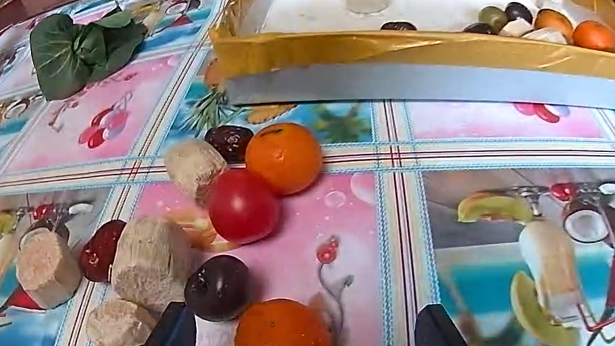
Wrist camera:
I'd like the distance from the camera to the tomato. No need to be exact. 16 centimetres
Tell me how wide the tomato is. No need to be exact. 3 centimetres
Which one is less deep in the scene, the table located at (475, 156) or the dark plum? The dark plum
How far into the scene is the gold-lined box, counting from the camera? No need to be exact. 19 centimetres
